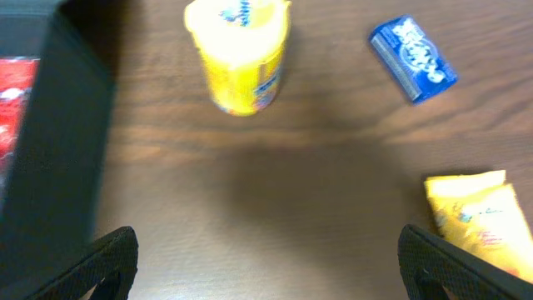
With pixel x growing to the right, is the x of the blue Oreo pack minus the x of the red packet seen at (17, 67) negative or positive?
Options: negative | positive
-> positive
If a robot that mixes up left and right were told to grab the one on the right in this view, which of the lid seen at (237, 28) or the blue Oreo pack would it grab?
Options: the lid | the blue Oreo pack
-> the lid
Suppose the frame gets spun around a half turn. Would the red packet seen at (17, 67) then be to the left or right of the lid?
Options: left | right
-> right
